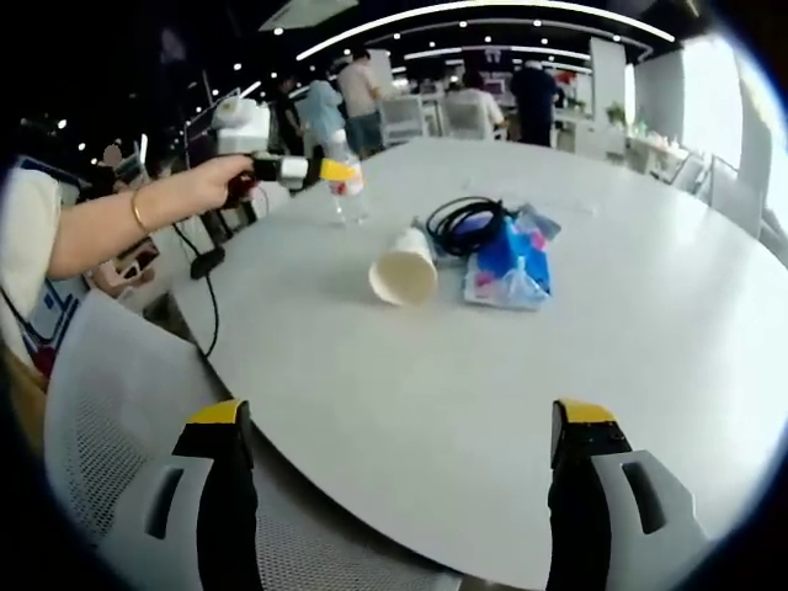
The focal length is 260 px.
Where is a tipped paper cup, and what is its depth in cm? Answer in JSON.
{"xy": [405, 266], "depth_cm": 27.4}
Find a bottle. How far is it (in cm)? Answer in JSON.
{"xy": [346, 187], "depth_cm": 41.1}
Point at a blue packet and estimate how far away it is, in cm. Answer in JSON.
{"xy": [505, 272], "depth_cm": 25.8}
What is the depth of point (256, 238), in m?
0.514
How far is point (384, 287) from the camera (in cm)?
29.2
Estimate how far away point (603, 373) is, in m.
0.183
